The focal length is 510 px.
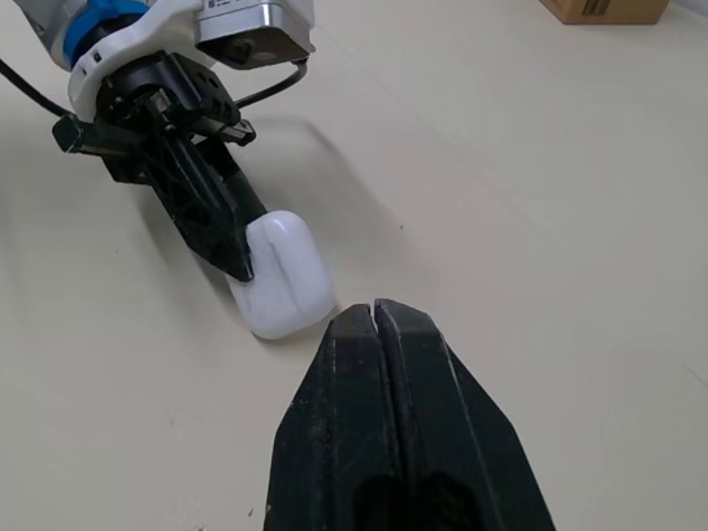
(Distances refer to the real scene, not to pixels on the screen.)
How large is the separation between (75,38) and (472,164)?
0.235m

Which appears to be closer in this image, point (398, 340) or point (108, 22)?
point (398, 340)

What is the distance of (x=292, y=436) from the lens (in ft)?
0.212

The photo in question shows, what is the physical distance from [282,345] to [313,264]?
3.8 cm

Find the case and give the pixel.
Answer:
(286,277)

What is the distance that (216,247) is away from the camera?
0.216 m

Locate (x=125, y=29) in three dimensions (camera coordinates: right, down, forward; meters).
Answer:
(-0.093, -0.096, 0.201)

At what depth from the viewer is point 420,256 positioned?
0.890ft

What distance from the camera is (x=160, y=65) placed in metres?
0.208

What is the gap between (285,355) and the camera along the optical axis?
218mm

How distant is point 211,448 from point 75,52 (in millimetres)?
181

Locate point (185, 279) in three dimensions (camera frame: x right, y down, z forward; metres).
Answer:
(-0.080, 0.007, 0.238)

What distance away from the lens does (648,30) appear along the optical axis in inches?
21.15

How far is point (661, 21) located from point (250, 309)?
1.899ft

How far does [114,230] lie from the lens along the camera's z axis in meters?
0.253

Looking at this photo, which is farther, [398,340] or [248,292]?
[248,292]

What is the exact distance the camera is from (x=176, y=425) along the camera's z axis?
0.190 metres

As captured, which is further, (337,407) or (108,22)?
(108,22)
